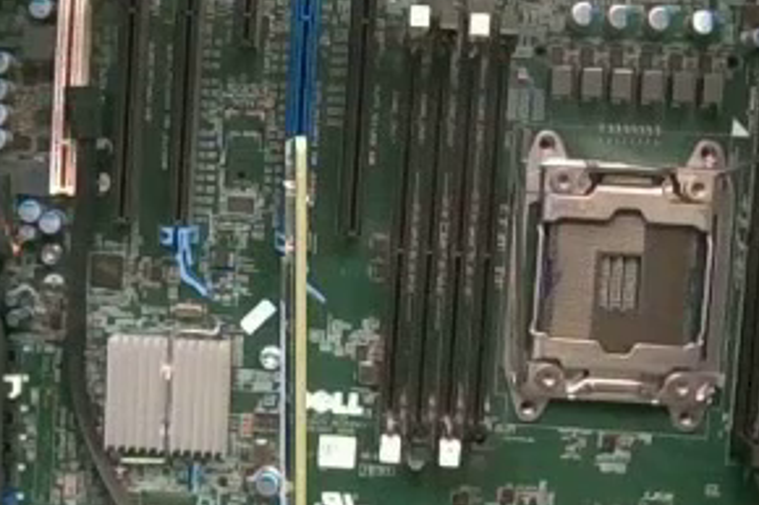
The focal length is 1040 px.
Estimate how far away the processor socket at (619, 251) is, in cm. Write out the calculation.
Physical size: about 8.3 cm
Edge pixels: (611, 401), (625, 166)
Apparent size = sqrt((625 - 611)^2 + (401 - 166)^2) = 235 px
Distance from the camera = focal length * physical size / apparent size = 1040 * 8.3 / 235 = 36.7 cm
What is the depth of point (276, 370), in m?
0.37
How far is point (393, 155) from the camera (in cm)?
36.7
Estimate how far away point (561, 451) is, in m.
0.37
